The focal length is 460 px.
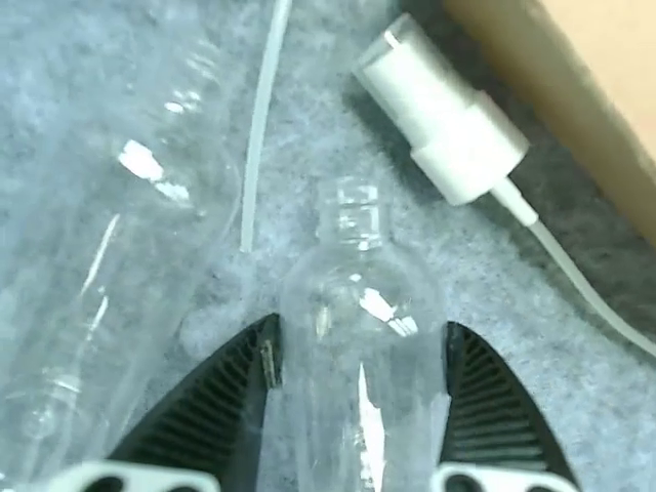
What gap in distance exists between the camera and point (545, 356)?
0.142 meters

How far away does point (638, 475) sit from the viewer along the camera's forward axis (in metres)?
0.156

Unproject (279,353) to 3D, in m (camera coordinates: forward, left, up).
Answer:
(0.119, 0.016, -0.027)

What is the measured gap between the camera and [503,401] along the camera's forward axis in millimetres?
94

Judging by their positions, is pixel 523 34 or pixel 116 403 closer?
pixel 523 34

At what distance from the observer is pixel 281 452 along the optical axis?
0.140 metres

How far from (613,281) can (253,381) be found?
106 mm

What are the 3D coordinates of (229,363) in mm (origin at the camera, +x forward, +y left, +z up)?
(107, 26, -27)

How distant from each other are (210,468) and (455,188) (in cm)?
7.8

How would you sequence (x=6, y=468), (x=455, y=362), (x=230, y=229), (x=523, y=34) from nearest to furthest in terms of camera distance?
1. (x=523, y=34)
2. (x=455, y=362)
3. (x=230, y=229)
4. (x=6, y=468)

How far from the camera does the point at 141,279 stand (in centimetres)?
13.3

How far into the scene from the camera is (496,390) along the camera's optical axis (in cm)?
9.8

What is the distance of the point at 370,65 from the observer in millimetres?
106

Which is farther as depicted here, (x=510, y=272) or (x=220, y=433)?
(x=510, y=272)

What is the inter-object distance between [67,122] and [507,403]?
0.125 meters

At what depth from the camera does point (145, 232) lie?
0.129 metres

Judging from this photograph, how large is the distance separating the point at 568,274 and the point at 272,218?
0.083 m
